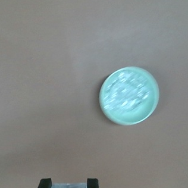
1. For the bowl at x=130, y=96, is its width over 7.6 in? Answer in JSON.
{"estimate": false}
